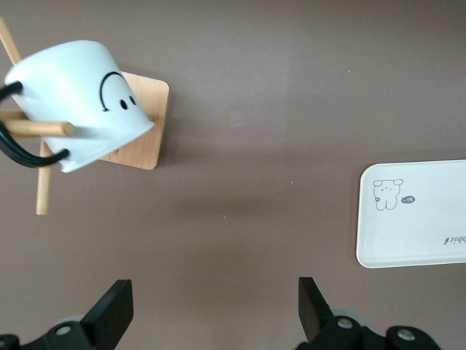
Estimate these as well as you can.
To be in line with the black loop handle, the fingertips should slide 14 cm left.
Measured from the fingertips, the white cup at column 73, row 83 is 17 cm away.
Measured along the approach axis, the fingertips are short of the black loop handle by 4 cm.
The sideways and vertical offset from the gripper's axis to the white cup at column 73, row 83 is 11 cm left and 13 cm up.
